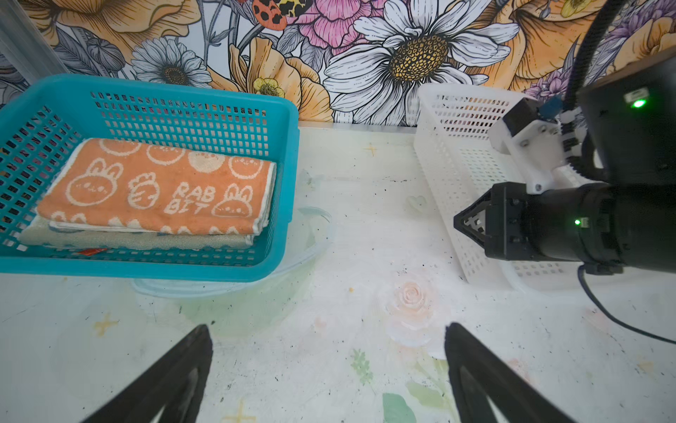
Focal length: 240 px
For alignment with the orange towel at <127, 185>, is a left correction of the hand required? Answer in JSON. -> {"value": true}
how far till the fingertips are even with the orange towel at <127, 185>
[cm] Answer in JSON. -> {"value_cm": 23.4}
